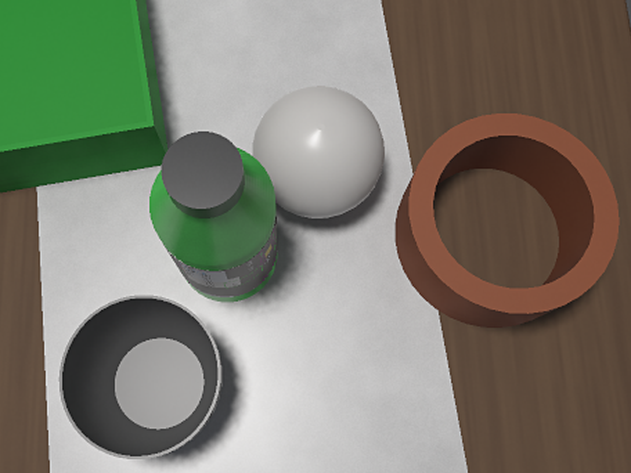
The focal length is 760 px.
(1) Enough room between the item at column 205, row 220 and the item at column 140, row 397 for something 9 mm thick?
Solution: yes
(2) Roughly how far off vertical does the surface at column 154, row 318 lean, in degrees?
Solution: 16°
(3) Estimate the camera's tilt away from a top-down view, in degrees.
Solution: 15°
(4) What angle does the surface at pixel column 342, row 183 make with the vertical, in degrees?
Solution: 39°
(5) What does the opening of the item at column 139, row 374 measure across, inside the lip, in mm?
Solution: 69 mm
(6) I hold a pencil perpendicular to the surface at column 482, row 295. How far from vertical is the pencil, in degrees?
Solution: 0°
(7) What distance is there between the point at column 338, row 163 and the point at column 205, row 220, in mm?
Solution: 89 mm
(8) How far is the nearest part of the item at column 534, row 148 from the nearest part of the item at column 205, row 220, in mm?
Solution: 63 mm
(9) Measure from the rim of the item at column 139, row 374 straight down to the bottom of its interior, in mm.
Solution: 54 mm
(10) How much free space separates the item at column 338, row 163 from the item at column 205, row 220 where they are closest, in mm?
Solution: 5 mm
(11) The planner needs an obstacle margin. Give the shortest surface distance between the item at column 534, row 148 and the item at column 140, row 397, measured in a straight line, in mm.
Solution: 104 mm
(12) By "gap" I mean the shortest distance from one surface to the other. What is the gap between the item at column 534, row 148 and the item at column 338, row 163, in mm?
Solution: 15 mm
